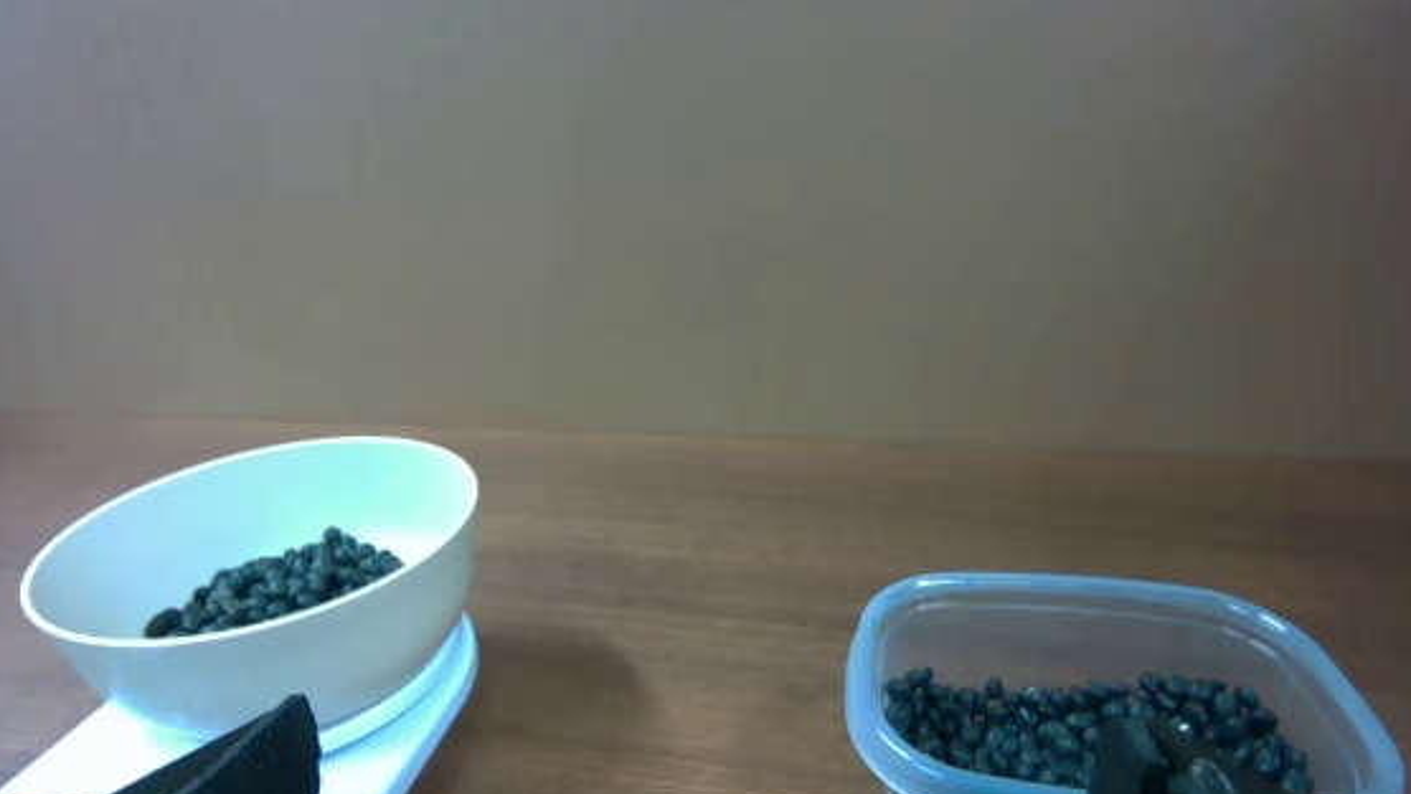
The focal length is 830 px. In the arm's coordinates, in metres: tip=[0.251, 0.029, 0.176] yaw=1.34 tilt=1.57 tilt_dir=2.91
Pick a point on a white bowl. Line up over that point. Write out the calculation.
White bowl: pixel (244, 506)
Going straight down, the gripper lands: below the picture
Error right in the picture: about -0.233 m
Error up in the picture: about 0.275 m
Picture right, in the arm's axes = (cos(yaw), sin(yaw)) = (cos(1.34), sin(1.34)) = (0.229, 0.973)
Picture up, in the arm's axes = (-sin(yaw), cos(yaw)) = (-0.973, 0.229)
Move = error right * picture right + error up * picture up = -0.233 * (0.229, 0.973) + 0.275 * (-0.973, 0.229) = (-0.321, -0.164) m
New position = tip + move = (0.251, 0.029) + (-0.321, -0.164) = (-0.070, -0.135) m
Length of the move = sqrt((-0.321)^2 + (-0.164)^2) = 0.360 m
Lined up to begin with (within 0.02 m)? 0.360 >= 0.02, so no
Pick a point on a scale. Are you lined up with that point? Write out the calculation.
Scale: pixel (379, 744)
Going straight down, the gripper lands: below the picture
Error right in the picture: about -0.142 m
Error up in the picture: about 0.175 m
Picture right, in the arm's axes = (cos(yaw), sin(yaw)) = (cos(1.34), sin(1.34)) = (0.229, 0.973)
Picture up, in the arm's axes = (-sin(yaw), cos(yaw)) = (-0.973, 0.229)
Move = error right * picture right + error up * picture up = -0.142 * (0.229, 0.973) + 0.175 * (-0.973, 0.229) = (-0.203, -0.098) m
New position = tip + move = (0.251, 0.029) + (-0.203, -0.098) = (0.048, -0.069) m
Length of the move = sqrt((-0.203)^2 + (-0.098)^2) = 0.225 m
Lined up (within 0.02 m)? 0.225 >= 0.02, so no
